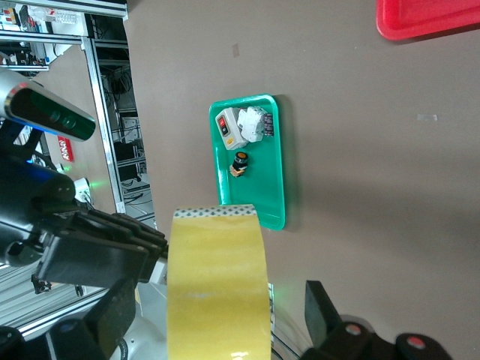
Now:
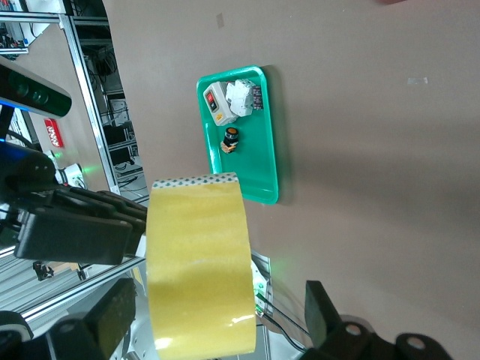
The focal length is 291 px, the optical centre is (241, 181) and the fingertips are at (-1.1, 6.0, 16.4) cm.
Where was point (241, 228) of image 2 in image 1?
[259, 262]
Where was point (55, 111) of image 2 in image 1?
[81, 135]
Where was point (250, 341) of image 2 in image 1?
out of view
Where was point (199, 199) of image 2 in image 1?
[219, 230]
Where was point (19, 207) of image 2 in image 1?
[43, 228]
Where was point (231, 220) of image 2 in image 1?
[250, 253]
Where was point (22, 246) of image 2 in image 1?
[44, 267]
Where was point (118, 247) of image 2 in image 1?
[134, 272]
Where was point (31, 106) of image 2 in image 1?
[60, 130]
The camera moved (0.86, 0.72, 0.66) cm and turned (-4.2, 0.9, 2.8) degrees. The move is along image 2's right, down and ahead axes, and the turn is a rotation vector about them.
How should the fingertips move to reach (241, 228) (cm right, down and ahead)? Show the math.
Same point in image 1: (259, 262)
Lens distortion: small
Without the rotation = (259, 262) rotated by (4.2, -0.9, -2.8) degrees = (257, 239)
Parallax in x = 257 − 241 = 16 px
Pixels from centre = 257 − 241 = 16 px
Depth = (focal length × move right − pixels from centre × move ahead) / parallax = (291 × 0.86 − 16 × 0.66) / 16 = (250.26 − 10.56) / 16 = 239.7 / 16 = 15.0 cm
Right of the camera = (x − centre x) × depth / focal length = (241 − 241) × 15.0 / 291 = 0.0 cm
Down from the camera = (y − centre y) × depth / focal length = (228 − 181) × 15.0 / 291 = 2.4 cm
Offset = (right, down, depth) − fingertips = (0.0, 2.4, 15.0) − (-1.1, 6.0, 16.4) = (1.1, -3.6, -1.4) cm
Between the fingers? no
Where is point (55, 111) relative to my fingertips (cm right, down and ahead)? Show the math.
Same point in image 1: (81, 135)
Lens distortion: small
Without the rotation = (81, 135) rotated by (4.2, -0.9, -2.8) degrees = (70, 121)
Parallax in x = 70 − 55 = 15 px
Pixels from centre = 70 − 241 = -171 px
Depth = (focal length × move right − pixels from centre × move ahead) / parallax = (291 × 0.86 − (-171) × 0.66) / 15 = (250.26 − (-112.86)) / 15 = 363.12 / 15 = 24.2 cm
Right of the camera ≈ -15.7 cm
Down from the camera ≈ -5.9 cm
Offset = (right, down, depth) − fingertips = (-15.7, -5.9, 24.2) − (-1.1, 6.0, 16.4) = (-14.6, -11.9, 7.8) cm
Between the fingers? no
